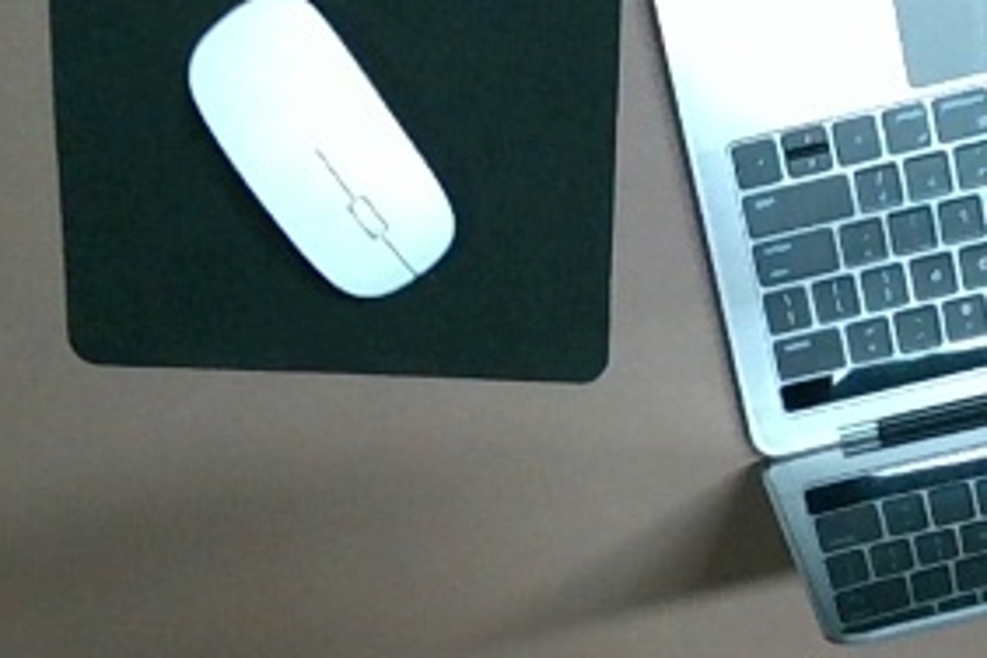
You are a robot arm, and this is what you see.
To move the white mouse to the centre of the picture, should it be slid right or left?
right
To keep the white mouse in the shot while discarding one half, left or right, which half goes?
right
